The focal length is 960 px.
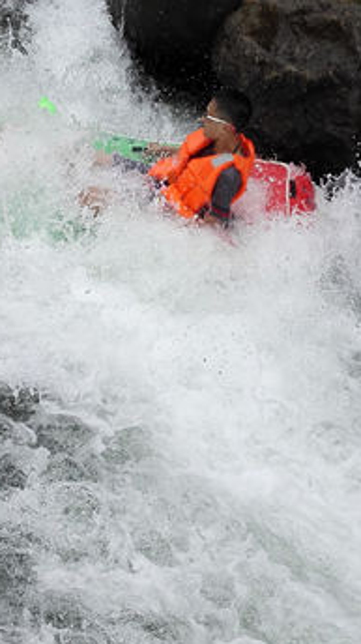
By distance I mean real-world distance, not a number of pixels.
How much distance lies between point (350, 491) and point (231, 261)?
1.74 m

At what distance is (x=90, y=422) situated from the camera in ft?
14.4

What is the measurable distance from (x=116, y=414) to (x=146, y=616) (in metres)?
1.15

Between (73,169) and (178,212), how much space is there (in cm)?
79

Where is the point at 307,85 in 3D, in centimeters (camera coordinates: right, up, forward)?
(80, 151, 621)

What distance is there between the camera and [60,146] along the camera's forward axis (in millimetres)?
6249

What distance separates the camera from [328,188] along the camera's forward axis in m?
6.29

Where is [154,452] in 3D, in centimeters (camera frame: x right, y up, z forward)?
(-12, -59, 432)

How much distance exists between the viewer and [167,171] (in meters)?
5.91

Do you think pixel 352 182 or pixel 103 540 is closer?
pixel 103 540

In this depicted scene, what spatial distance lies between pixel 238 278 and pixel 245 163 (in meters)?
0.67

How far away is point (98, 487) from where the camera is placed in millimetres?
4054

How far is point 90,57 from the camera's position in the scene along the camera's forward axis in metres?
7.16

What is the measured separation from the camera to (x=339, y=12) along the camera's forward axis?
247 inches

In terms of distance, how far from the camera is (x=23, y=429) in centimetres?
427

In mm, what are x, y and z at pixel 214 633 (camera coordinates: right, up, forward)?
(123, -1158, 3554)

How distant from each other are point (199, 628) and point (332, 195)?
11.2ft

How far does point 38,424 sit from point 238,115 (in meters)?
2.32

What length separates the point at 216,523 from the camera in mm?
4024

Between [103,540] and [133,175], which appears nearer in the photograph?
[103,540]
